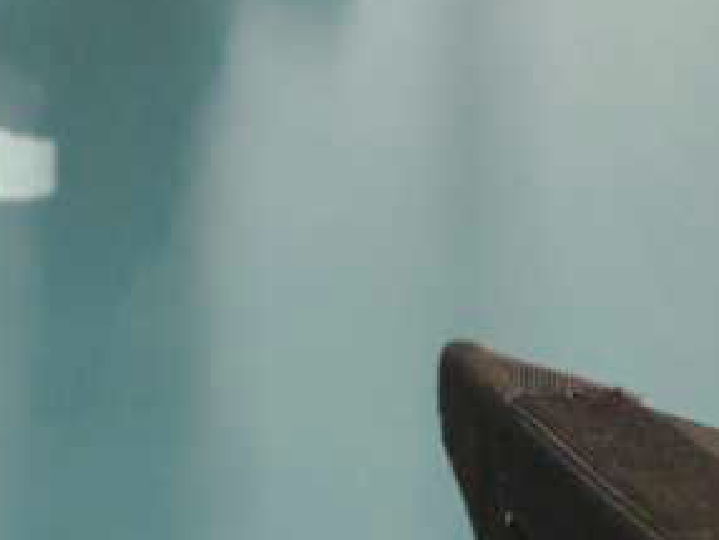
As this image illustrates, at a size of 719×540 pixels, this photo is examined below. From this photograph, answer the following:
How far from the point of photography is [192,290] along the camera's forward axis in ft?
0.855

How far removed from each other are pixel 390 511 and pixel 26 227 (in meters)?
0.074

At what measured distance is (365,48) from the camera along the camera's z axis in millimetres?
283

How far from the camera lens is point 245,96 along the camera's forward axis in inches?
10.79

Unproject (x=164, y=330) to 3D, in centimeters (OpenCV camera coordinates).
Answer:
(-3.1, 1.0, 25.7)

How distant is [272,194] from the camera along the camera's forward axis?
0.269 meters

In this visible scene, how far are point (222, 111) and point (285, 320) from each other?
0.038 meters

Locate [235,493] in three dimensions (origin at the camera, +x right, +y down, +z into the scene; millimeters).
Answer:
(-20, 35, 250)

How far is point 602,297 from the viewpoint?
27.6 centimetres

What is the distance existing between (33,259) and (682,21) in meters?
0.128

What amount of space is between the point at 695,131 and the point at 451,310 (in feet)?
0.192

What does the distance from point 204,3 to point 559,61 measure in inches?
2.55

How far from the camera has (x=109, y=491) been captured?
24.7cm

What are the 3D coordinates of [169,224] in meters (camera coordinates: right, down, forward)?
(-0.031, -0.007, 0.263)

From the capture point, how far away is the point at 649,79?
293 millimetres

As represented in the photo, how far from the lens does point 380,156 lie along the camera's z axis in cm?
27.6

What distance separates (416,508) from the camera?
0.254m
